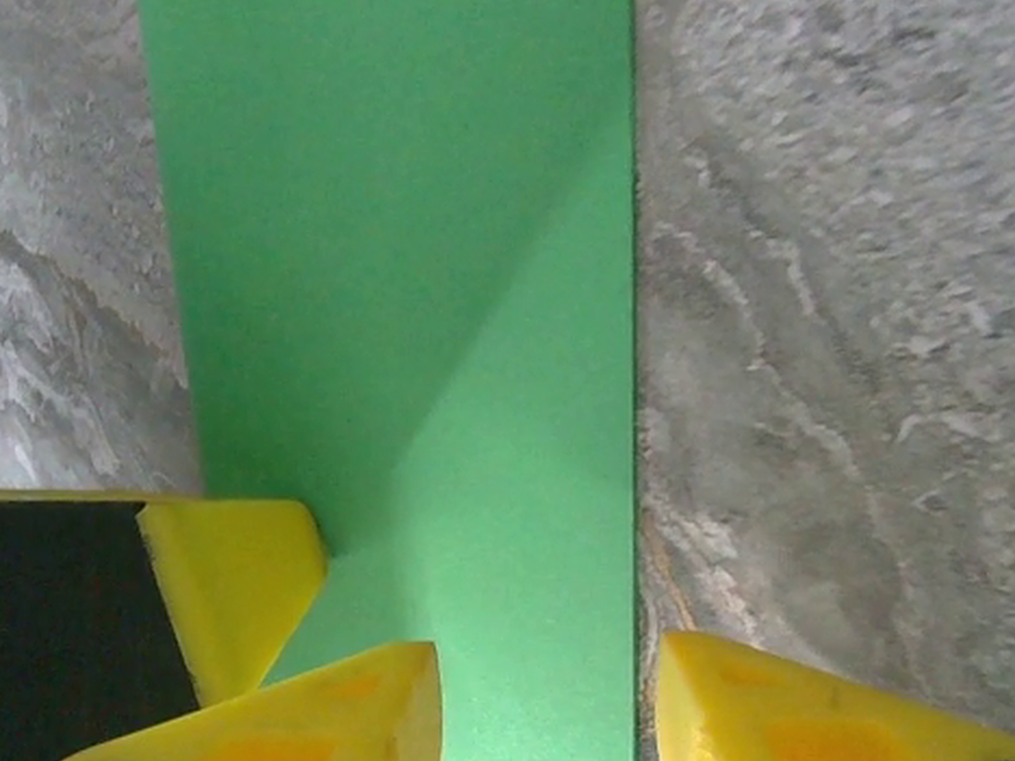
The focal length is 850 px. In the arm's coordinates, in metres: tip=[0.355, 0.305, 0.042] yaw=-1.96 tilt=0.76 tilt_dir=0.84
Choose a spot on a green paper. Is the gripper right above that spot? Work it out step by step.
Green paper: at (391, 68)
Spot straight below the gripper: (667, 599)
Gap right in the image ≈ -0.046 m
Gap up in the image ≈ 0.070 m
Image right, in the arm's axes = (cos(yaw), sin(yaw)) = (cos(-1.96), sin(-1.96)) = (-0.379, -0.925)
Image up, in the arm's axes = (-sin(yaw), cos(yaw)) = (0.925, -0.379)
Move = gap right * image right + gap up * image up = -0.046 * (-0.379, -0.925) + 0.070 * (0.925, -0.379) = (0.082, 0.016) m
Goal = tip + move = (0.355, 0.305) + (0.082, 0.016) = (0.437, 0.321) m
Length of the move = sqrt(0.082^2 + 0.016^2) = 0.084 m
Lined up (within 0.02 m)? 0.084 >= 0.02, so no
